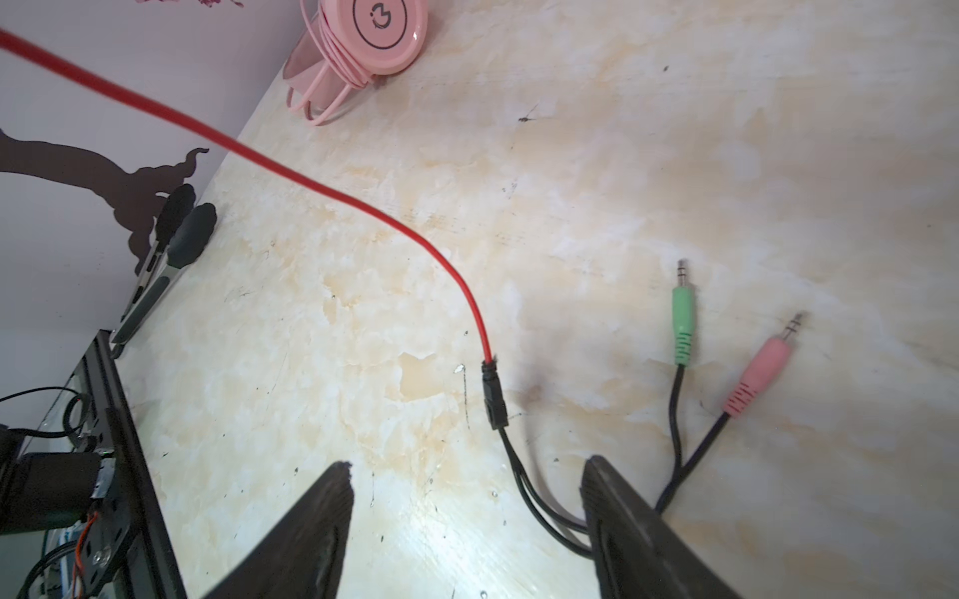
Input: Is the green plug at column 684, row 310 more than 30 cm distant from the gripper fingertips along a straight line?
A) No B) Yes
Output: A)
Input: If the gripper moves 3 cm forward, will its fingertips undershoot the pink plug at column 767, row 365?
A) Yes B) No
Output: A)
Input: Which lateral direction should the end effector move to line up with the pink plug at column 767, row 365?
A) left B) right
Output: B)
